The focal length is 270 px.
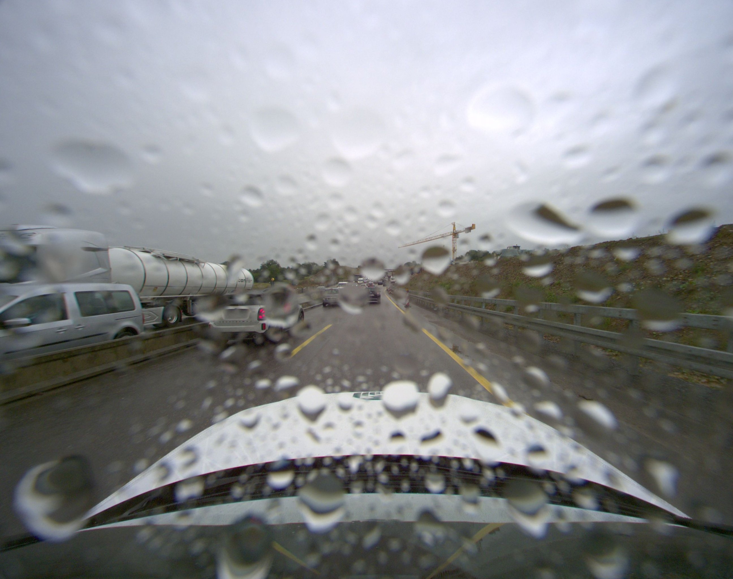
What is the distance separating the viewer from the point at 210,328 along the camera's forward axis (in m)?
6.70

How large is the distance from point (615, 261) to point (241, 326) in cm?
1794

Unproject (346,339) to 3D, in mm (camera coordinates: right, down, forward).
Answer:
(-762, 1546, 8322)

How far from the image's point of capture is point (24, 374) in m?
4.15

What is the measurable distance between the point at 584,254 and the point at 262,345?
67.6 feet

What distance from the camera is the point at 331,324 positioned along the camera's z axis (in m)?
11.8

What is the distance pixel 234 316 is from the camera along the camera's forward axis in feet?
22.1

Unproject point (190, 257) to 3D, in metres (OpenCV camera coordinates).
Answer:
(-9.24, -1.52, 13.96)

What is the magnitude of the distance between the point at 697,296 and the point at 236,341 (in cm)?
1413

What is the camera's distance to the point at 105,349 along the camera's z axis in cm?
532

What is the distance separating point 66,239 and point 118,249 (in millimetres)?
1524

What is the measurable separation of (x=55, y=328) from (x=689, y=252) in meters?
20.3

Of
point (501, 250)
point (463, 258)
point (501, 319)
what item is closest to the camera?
point (501, 319)

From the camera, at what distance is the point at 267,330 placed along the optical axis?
23.0 feet

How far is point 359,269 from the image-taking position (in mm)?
25980

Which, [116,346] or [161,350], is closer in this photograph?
[116,346]

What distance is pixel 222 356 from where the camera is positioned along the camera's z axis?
266 inches

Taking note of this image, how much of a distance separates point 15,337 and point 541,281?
774 inches

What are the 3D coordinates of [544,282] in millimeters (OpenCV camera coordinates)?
(11423, -323, 18126)

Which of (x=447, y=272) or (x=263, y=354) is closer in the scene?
(x=263, y=354)

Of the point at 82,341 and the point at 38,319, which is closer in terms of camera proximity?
the point at 38,319

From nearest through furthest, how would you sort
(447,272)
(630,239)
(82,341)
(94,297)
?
(82,341) < (94,297) < (630,239) < (447,272)

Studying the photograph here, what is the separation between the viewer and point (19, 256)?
8.20 metres
